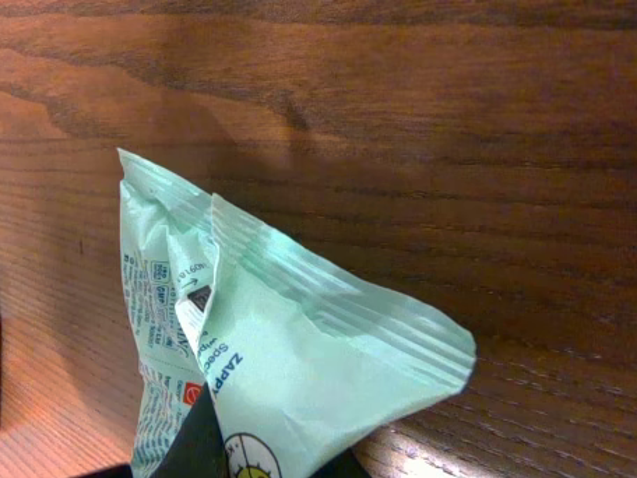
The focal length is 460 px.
Centering the tool tip on the pale green packet seen at (330, 355) calls for a sideways translation of 1.2 cm to the right.
The gripper's vertical error to the pale green packet seen at (330, 355), expressed in its own frame, is 2.8 cm up.
